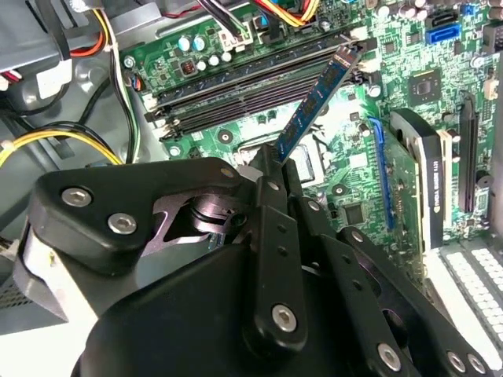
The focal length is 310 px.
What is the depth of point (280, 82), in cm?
21.5
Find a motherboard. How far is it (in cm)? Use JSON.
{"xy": [394, 157], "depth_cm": 20.7}
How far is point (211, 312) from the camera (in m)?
0.067
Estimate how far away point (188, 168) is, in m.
0.107
